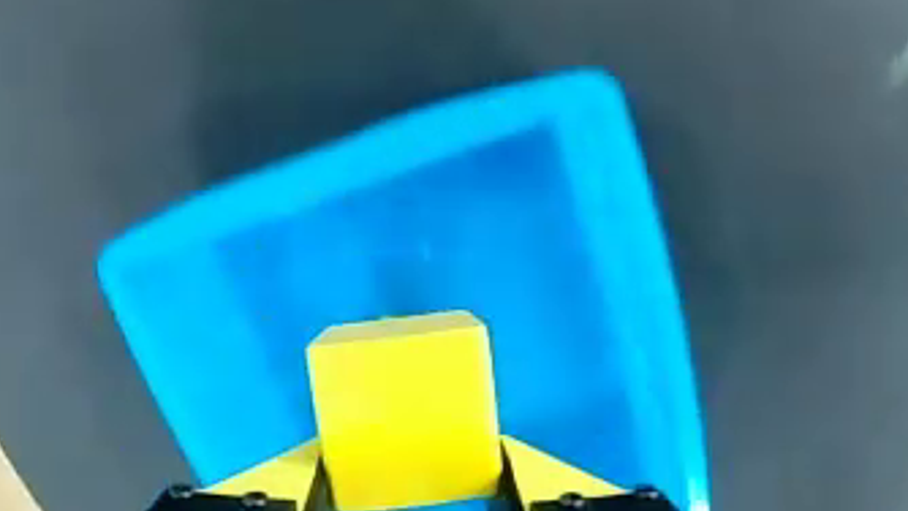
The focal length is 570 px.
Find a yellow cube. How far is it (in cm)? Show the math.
Position in the image: (406, 419)
Edges: (318, 423), (493, 400)
Apparent span = √((493 − 318)² + (423 − 400)²) = 177 px
Real span ≈ 3.3 cm
Distance from the camera = focal length × real span / apparent span = 570 × 3.3 / 177 = 10.6 cm
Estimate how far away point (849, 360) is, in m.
0.23
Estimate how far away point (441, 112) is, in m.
0.15
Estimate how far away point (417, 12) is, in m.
0.21
